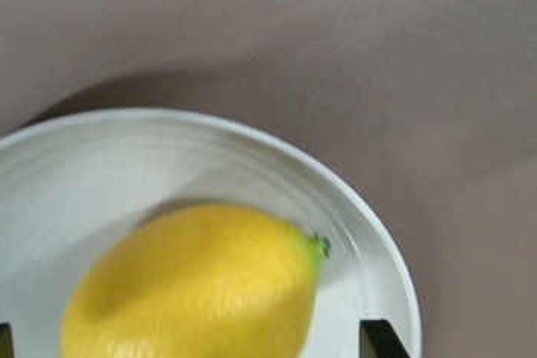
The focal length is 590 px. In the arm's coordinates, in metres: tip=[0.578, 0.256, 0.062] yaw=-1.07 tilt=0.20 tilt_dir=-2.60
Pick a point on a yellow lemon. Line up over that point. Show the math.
Yellow lemon: pixel (194, 319)
Where the gripper would land: (188, 311)
Offset right in the picture ≈ 0.001 m
Offset up in the picture ≈ -0.003 m
Picture right, in the arm's axes = (cos(yaw), sin(yaw)) = (cos(-1.07), sin(-1.07)) = (0.480, -0.877)
Picture up, in the arm's axes = (-sin(yaw), cos(yaw)) = (0.877, 0.480)
Move = offset right · picture right + offset up · picture up = 0.001 · (0.480, -0.877) + (-0.003) · (0.877, 0.480) = (-0.002, -0.002) m
New position = tip + move = (0.578, 0.256) + (-0.002, -0.002) = (0.576, 0.254) m
Distance to move = √((-0.002)² + (-0.002)²) = 0.003 m
Already lined up (within 0.02 m)? 0.003 < 0.02, so yes
